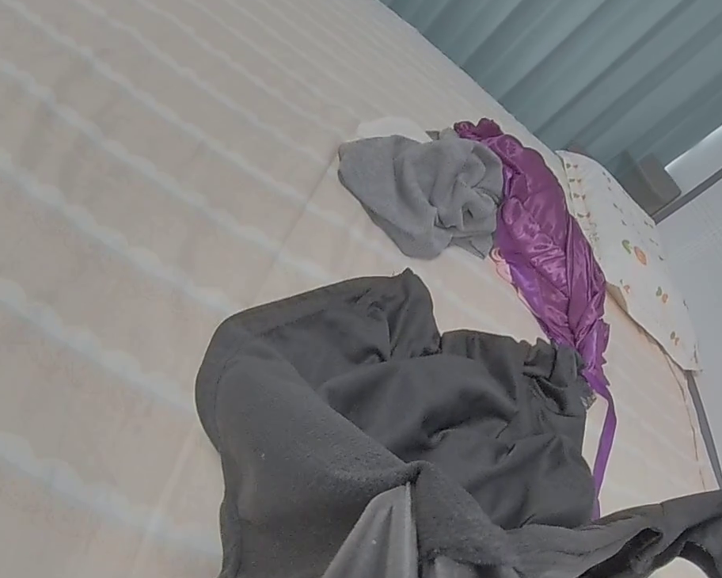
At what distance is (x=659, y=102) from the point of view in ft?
4.254

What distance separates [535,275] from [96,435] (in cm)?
54.5

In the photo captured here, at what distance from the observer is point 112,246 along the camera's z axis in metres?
0.277

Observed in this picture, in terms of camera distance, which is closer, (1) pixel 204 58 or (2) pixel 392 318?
(2) pixel 392 318

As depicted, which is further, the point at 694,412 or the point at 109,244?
the point at 694,412

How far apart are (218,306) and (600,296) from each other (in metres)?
0.525

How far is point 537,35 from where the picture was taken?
128.4cm

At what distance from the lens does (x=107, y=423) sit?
0.219 meters

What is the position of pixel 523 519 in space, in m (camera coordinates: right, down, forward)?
(0.135, 0.201, 0.308)

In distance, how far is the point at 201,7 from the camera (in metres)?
0.508

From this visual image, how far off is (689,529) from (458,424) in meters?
0.215

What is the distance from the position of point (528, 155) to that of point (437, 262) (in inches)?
8.49

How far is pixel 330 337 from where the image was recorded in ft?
1.052

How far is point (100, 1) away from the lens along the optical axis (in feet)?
1.289

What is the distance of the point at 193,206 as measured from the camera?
0.335 meters

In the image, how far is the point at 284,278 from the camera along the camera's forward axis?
1.145 feet

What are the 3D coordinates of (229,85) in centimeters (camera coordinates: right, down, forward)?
(-15.8, -23.4, 44.6)

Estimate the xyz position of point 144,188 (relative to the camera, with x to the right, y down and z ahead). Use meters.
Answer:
(-0.178, -0.080, 0.315)

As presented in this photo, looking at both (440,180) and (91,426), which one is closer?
(91,426)

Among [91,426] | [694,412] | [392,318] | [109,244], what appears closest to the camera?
[91,426]

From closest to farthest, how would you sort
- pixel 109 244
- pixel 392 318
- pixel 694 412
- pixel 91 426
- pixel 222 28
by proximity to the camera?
pixel 91 426 → pixel 109 244 → pixel 392 318 → pixel 222 28 → pixel 694 412

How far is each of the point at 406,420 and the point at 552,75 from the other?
62.14 inches

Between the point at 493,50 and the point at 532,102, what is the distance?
265 mm
